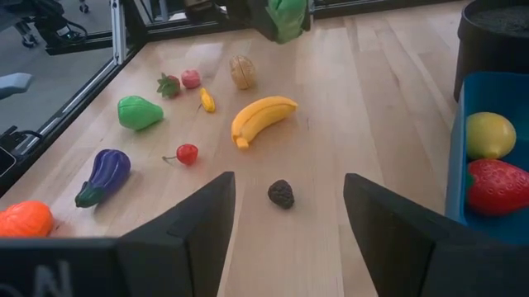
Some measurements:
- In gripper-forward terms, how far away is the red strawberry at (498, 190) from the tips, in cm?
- Roughly 8.0 centimetres ahead of the tips.
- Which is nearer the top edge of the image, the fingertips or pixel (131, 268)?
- The fingertips are closer to the top edge than pixel (131, 268).
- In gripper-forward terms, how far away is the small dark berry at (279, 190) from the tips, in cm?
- Roughly 13.1 centimetres ahead of the tips.
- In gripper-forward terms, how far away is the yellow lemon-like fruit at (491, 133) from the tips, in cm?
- Roughly 12.8 centimetres ahead of the tips.
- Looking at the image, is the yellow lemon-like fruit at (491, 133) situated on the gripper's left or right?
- I'd say right.
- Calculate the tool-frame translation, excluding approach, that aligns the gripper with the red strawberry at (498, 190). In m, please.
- The sideways and vertical offset from the gripper's axis to the red strawberry at (498, 190) is 0.166 metres to the right and 0.045 metres down.
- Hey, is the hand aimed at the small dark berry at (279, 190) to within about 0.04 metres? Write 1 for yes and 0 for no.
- 0
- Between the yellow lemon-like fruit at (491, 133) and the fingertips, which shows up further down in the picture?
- The fingertips are further down in the picture.
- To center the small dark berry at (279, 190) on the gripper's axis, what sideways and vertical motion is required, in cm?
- Aligning the claw with the small dark berry at (279, 190) in the tool frame takes 0.5 centimetres to the right and 7.3 centimetres down.
